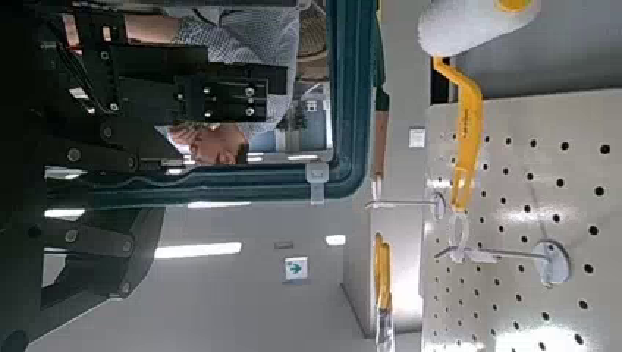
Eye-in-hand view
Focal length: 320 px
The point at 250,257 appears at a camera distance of 362.5cm.
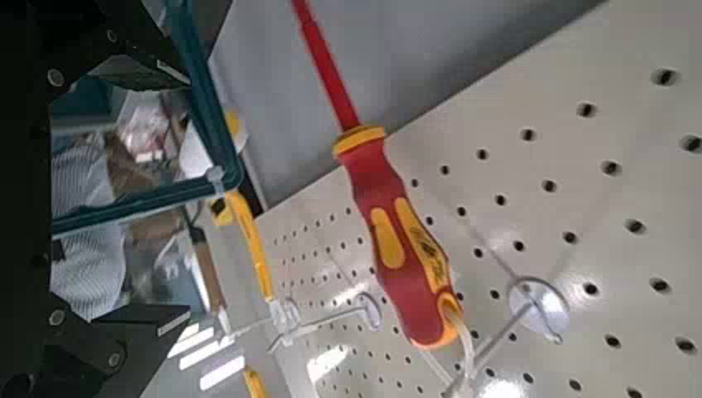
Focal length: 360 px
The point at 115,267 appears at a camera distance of 102.6cm.
